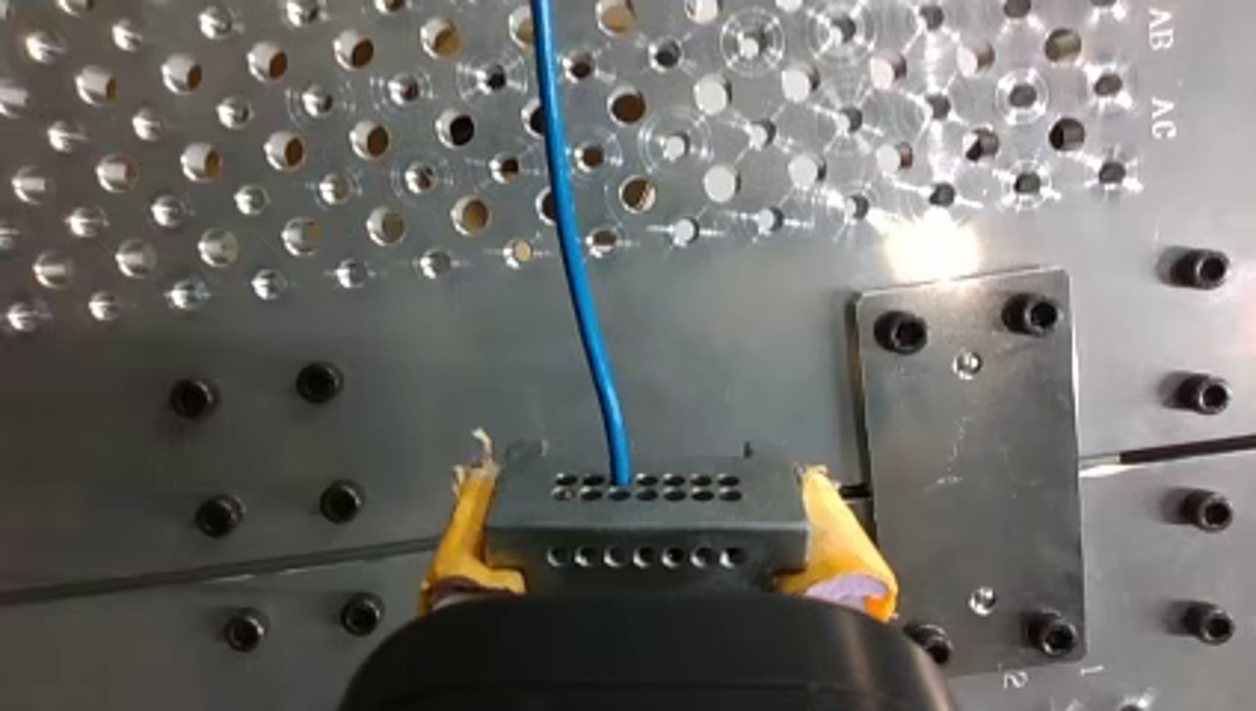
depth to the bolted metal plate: 21.7 centimeters
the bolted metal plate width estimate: 5.2 centimeters
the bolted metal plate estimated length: 10.0 centimeters
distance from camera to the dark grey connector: 11.7 centimeters
